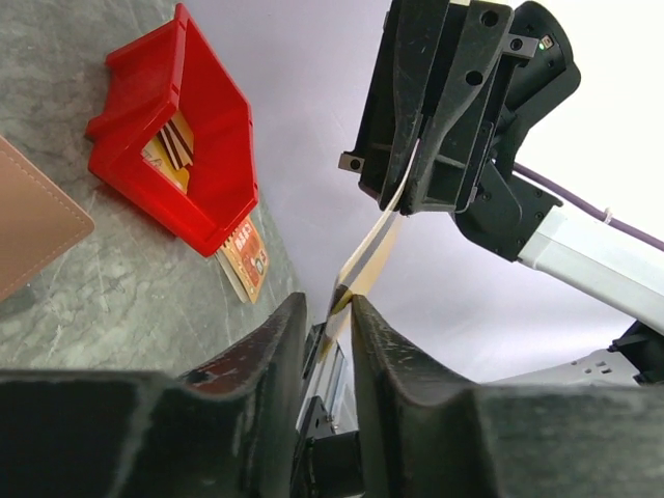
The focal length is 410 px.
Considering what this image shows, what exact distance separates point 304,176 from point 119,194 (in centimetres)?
37.1

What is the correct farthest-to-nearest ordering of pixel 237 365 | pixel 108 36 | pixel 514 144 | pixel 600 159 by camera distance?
1. pixel 600 159
2. pixel 108 36
3. pixel 514 144
4. pixel 237 365

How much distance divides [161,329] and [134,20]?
0.33 m

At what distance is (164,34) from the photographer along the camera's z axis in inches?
12.86

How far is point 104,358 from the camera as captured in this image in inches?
9.71

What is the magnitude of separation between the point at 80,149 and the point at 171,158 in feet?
0.28

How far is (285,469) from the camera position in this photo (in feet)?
0.25

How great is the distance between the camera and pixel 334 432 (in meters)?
0.53

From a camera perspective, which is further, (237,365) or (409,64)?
(409,64)

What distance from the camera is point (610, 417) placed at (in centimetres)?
3.2

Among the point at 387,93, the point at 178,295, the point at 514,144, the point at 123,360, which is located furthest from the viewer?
the point at 178,295

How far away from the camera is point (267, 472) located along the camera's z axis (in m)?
0.07

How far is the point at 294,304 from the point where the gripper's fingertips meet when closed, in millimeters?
25

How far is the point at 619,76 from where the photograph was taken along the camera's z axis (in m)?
0.54

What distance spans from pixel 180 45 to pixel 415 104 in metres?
0.23

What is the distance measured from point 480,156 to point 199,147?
0.31m

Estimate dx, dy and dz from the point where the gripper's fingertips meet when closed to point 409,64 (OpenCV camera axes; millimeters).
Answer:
(35, -105, 38)

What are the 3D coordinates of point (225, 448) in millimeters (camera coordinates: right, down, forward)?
(-12, 23, 47)

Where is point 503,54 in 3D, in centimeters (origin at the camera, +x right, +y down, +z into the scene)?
(8.8, -10.1, 20.5)

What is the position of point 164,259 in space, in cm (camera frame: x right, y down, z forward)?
(-13.9, 0.7, 33.7)

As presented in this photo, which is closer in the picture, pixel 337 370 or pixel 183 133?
pixel 183 133

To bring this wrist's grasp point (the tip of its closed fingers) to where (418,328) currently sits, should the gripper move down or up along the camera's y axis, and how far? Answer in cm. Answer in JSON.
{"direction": "down", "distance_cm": 11.4}

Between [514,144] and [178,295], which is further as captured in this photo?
[178,295]

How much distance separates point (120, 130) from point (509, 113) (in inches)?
10.65

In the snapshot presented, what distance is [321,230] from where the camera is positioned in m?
0.68

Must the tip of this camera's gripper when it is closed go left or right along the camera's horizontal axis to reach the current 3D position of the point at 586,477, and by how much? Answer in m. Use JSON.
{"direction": "right", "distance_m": 0.017}

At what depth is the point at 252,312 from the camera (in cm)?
45.7
